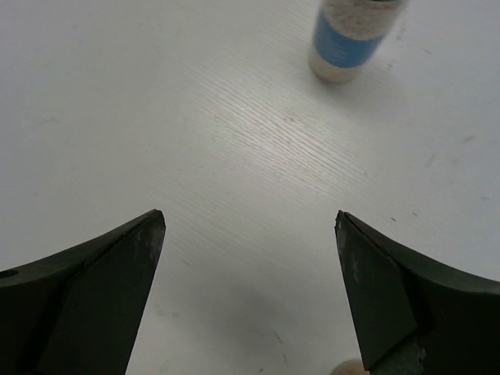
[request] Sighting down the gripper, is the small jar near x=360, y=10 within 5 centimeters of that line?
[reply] no
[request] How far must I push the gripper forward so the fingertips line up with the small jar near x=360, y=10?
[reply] about 5.2 inches
